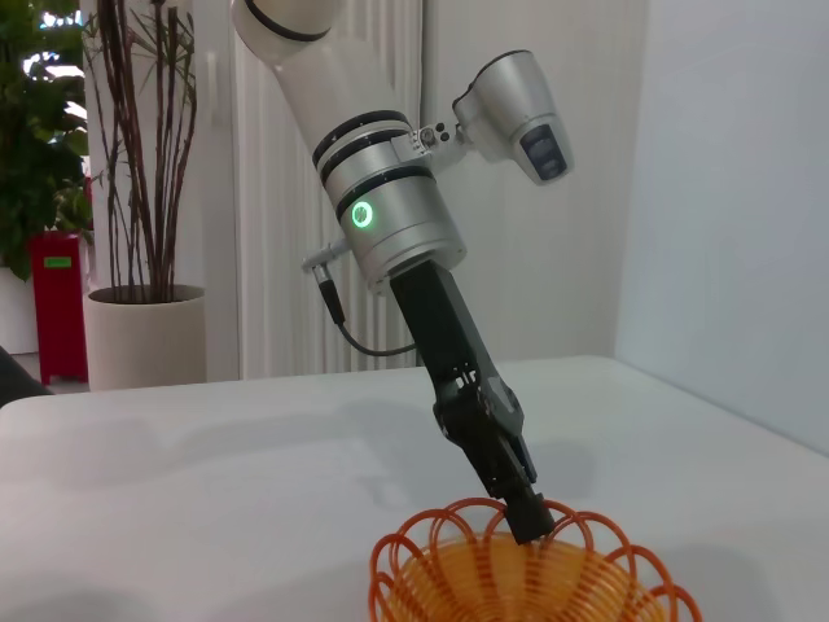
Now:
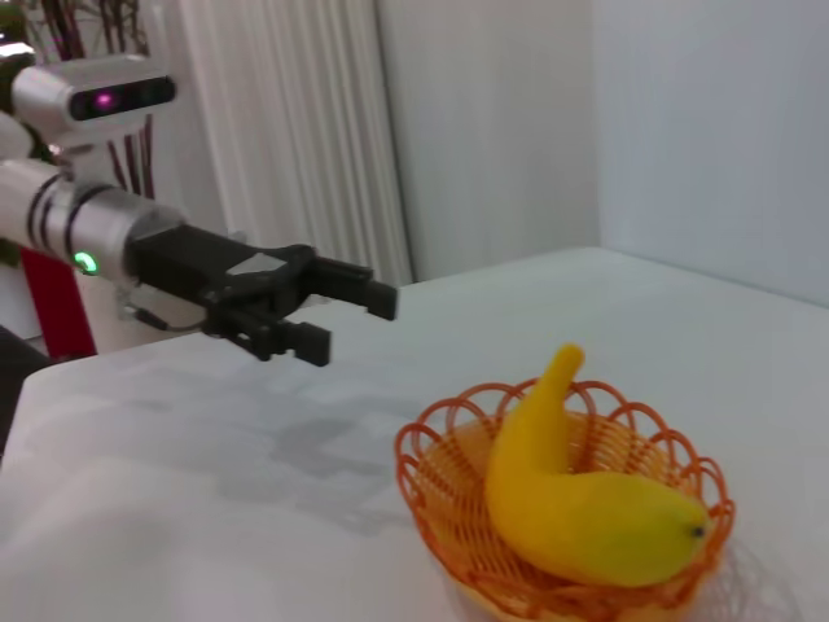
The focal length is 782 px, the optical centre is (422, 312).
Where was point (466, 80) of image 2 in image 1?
[497, 165]
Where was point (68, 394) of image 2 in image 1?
[40, 434]
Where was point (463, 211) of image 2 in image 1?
[476, 291]
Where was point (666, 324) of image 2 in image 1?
[674, 450]
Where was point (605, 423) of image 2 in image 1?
[603, 562]
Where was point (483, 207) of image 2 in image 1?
[497, 290]
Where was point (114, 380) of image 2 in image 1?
[91, 425]
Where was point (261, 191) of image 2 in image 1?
[278, 242]
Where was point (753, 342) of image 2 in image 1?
[764, 485]
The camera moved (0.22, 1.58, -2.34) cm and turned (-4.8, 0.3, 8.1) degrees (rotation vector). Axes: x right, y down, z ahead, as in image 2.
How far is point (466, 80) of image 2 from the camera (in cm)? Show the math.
Same point in image 1: (497, 165)
Lens distortion: small
Without the rotation = (497, 165) rotated by (4.8, -0.3, -8.1) degrees = (468, 87)
Parallax in y = 87 - 80 = 7 px, too small to triangulate
Depth by eye ≈ 141.8 cm
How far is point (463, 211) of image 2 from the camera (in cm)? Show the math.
Same point in image 1: (476, 291)
Lens distortion: small
Without the rotation = (476, 291) rotated by (4.8, -0.3, -8.1) degrees = (464, 218)
Parallax in y = 218 - 211 = 7 px, too small to triangulate
Depth by eye ≈ 158.9 cm
